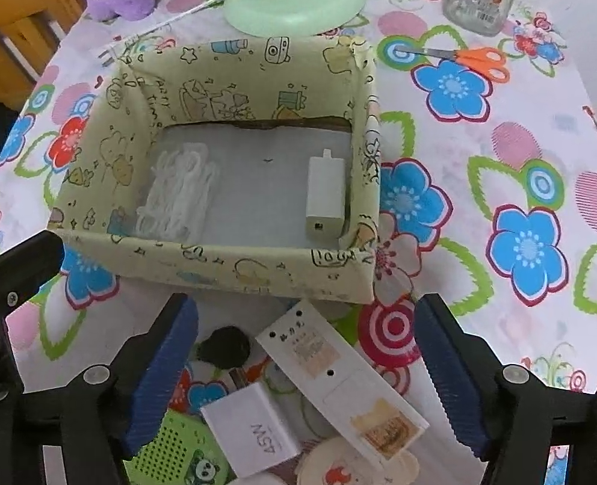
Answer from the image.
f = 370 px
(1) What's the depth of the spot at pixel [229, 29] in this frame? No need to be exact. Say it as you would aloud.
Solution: thirty-seven centimetres
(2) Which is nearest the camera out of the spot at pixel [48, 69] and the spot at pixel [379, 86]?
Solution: the spot at pixel [379, 86]
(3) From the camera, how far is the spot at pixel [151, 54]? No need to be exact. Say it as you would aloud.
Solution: twenty-four centimetres
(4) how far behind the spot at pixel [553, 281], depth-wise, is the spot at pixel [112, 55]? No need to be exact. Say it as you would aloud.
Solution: thirteen centimetres
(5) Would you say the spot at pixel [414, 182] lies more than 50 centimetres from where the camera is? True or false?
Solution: false
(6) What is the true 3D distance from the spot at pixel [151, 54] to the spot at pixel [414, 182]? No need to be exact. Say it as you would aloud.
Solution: twenty-three centimetres
